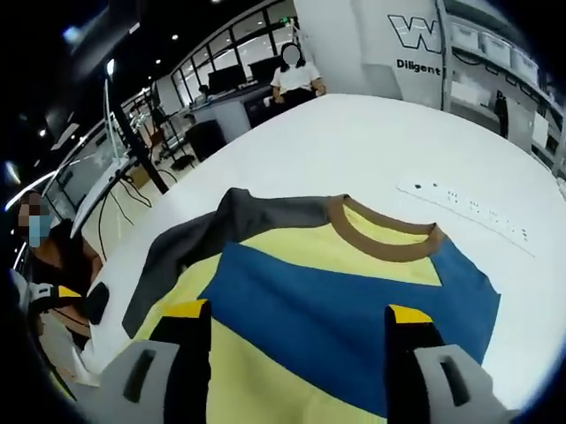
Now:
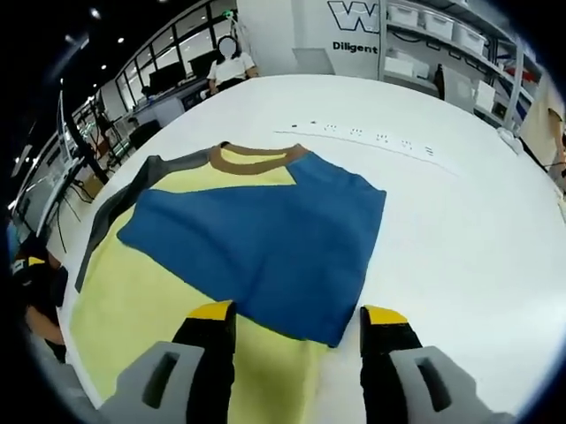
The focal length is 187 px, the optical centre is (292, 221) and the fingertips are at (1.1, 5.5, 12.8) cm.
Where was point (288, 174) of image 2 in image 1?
[433, 269]
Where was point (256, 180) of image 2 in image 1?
[401, 272]
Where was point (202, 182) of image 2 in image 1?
[329, 258]
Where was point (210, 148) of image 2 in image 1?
[323, 199]
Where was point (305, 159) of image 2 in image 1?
[445, 248]
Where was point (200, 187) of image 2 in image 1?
[328, 267]
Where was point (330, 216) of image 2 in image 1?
[466, 327]
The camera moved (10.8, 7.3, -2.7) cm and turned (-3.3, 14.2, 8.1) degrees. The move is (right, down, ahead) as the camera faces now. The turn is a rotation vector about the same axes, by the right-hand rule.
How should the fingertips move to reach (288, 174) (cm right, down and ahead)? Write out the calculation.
Same point in image 1: (433, 269)
Lens distortion: too large to triangulate
Depth by eye ≈ 20.2 cm
Right of the camera = (x − centre x) × depth ÷ focal length = (288 − 292) × 20.2 ÷ 187 = -0.4 cm
Down from the camera = (y − centre y) × depth ÷ focal length = (174 − 221) × 20.2 ÷ 187 = -5.1 cm
From the fingertips = (right, down, depth) − fingertips = (-0.4, -5.1, 20.2) − (1.1, 5.5, 12.8) = (-1.5, -10.6, 7.4) cm
Between the fingers? no
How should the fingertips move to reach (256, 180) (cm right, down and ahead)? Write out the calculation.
Same point in image 1: (401, 272)
Lens distortion: too large to triangulate
Depth by eye ≈ 20.2 cm
Right of the camera ≈ -4.0 cm
Down from the camera ≈ -4.6 cm
From the fingertips = (right, down, depth) − fingertips = (-4.0, -4.6, 20.2) − (1.1, 5.5, 12.8) = (-5.1, -10.1, 7.4) cm
Between the fingers? no
